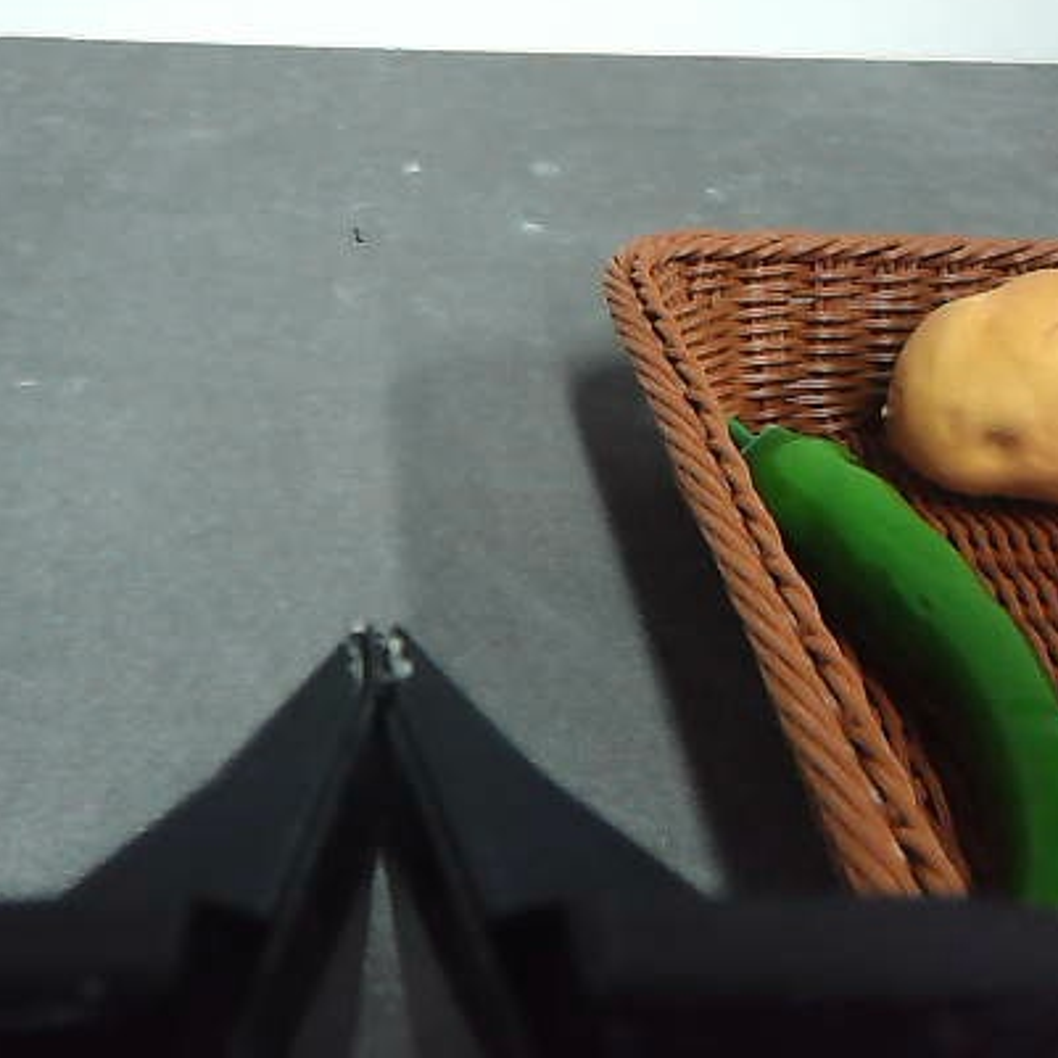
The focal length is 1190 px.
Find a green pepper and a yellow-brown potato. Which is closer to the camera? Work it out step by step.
Green pepper: pixel (930, 623), depth ~ 26.2 cm
Yellow-brown potato: pixel (1048, 386), depth ~ 30.9 cm
Depths: 26.2 < 30.9
Answer: green pepper
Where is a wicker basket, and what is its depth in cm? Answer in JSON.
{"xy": [766, 325], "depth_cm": 37.3}
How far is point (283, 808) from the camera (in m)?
0.090
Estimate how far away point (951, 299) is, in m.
0.372
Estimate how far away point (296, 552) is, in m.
0.332
